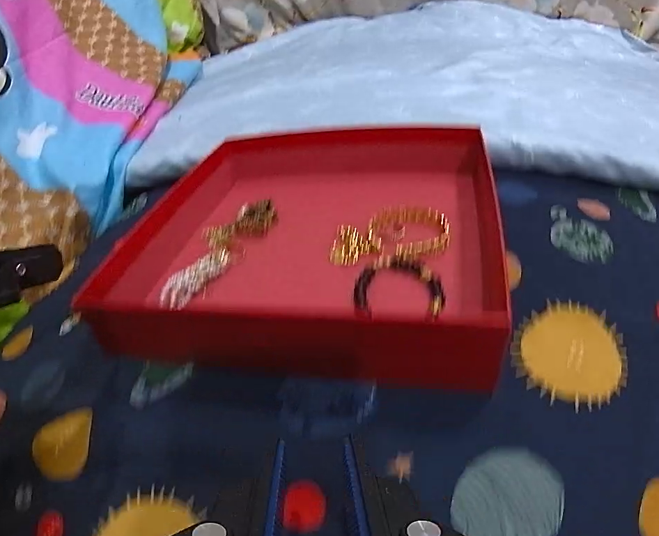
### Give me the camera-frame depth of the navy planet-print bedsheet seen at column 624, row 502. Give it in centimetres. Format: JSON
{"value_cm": 13.7}

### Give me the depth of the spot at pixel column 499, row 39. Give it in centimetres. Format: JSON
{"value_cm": 78.2}

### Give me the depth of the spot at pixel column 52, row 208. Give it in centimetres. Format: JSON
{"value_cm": 41.1}

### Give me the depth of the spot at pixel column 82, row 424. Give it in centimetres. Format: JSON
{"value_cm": 21.6}

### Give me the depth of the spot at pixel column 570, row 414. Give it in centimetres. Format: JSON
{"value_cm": 17.9}

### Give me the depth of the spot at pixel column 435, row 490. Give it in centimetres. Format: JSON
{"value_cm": 16.2}

